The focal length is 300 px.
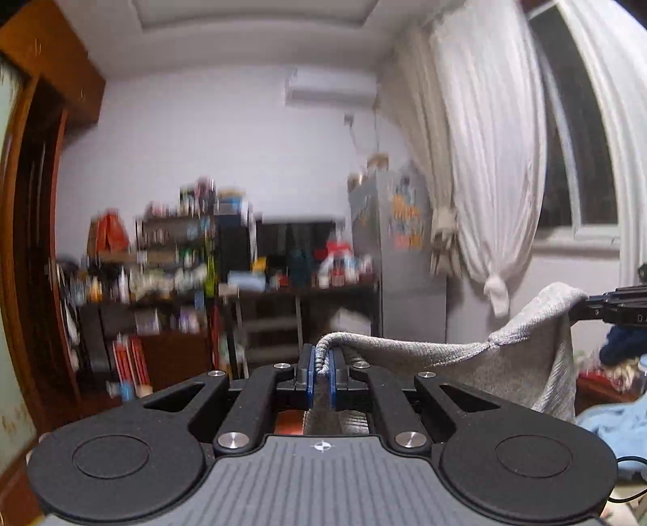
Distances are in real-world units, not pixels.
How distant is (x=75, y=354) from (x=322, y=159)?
2.553 m

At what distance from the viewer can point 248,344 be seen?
2.190 meters

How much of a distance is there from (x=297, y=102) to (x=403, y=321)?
2.074 m

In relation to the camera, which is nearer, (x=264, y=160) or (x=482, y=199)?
(x=482, y=199)

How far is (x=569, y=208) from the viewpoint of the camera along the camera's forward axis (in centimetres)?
107.8

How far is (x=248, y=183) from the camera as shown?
7.537 ft

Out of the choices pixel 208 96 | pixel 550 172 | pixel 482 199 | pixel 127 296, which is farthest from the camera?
pixel 208 96

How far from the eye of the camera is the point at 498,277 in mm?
1464

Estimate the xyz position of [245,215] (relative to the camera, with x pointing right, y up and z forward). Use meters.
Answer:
(-0.576, 0.495, 2.122)

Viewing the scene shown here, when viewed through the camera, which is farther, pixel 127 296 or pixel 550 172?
pixel 127 296

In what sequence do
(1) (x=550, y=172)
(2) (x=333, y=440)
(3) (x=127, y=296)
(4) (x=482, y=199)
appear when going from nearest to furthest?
(2) (x=333, y=440)
(1) (x=550, y=172)
(4) (x=482, y=199)
(3) (x=127, y=296)

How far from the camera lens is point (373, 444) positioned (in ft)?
0.211

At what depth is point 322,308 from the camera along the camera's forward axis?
2.201m

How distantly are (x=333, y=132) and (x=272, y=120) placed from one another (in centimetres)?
55.5

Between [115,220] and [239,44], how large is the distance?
6.287 ft

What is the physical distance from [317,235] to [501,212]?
4.422ft

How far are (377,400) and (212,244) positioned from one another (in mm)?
2100

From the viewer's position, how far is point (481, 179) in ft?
4.866

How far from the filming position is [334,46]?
2.170m

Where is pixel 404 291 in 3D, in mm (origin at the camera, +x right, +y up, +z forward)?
(531, -53, 1938)

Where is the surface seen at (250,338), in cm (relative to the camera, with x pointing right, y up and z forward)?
(-55.5, -41.4, 220.0)

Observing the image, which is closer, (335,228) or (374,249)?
(374,249)

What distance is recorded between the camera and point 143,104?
205.2 centimetres
